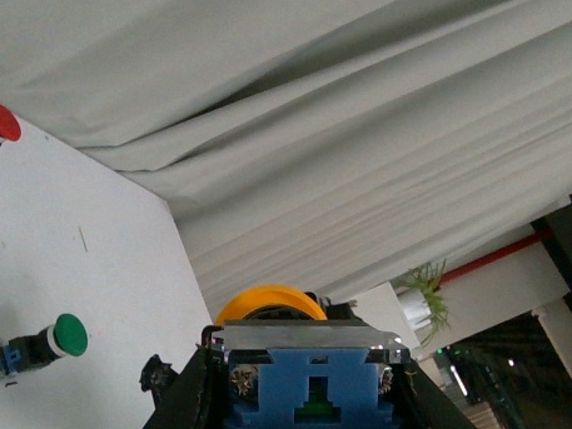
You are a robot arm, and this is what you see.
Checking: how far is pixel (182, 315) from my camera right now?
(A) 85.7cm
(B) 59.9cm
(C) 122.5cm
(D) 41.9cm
(A) 85.7cm
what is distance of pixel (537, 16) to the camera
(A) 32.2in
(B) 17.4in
(A) 32.2in
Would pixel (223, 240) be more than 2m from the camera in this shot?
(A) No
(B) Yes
(A) No
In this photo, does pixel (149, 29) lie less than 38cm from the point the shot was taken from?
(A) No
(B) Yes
(A) No
